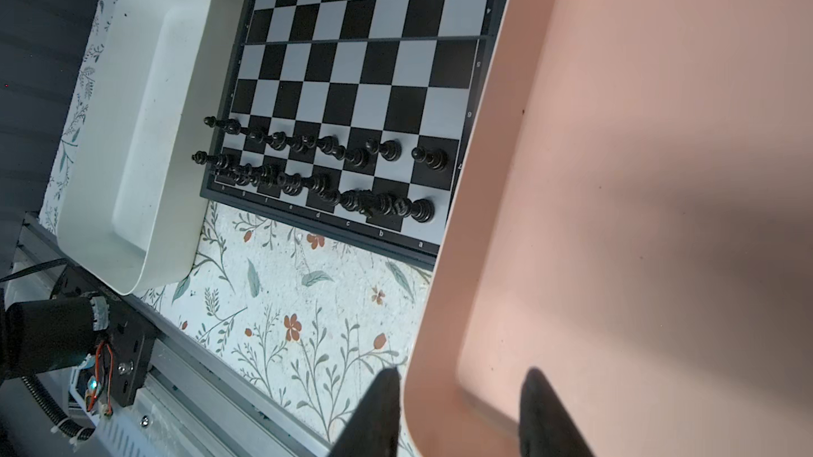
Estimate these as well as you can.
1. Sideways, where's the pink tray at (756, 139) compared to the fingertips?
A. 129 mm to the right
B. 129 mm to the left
A. 129 mm to the right
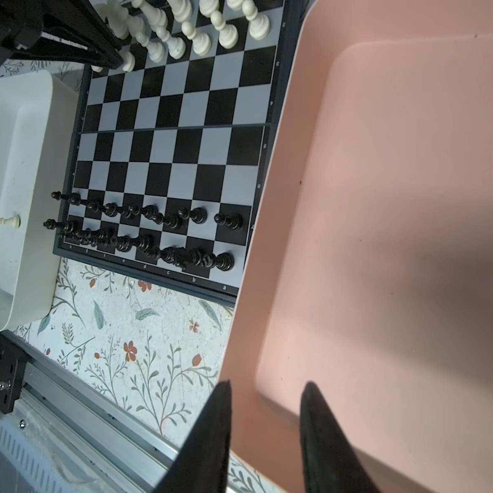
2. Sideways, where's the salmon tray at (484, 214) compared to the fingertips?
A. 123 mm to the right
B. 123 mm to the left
A. 123 mm to the right
